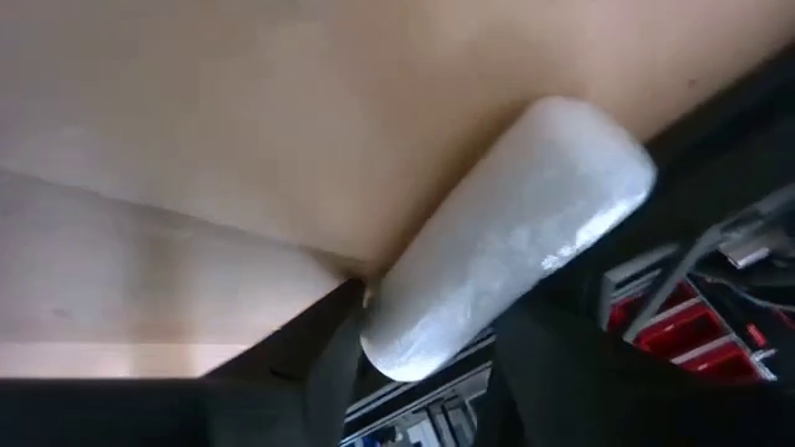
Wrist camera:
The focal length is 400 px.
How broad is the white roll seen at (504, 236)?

2.4cm

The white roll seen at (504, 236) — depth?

7.2cm

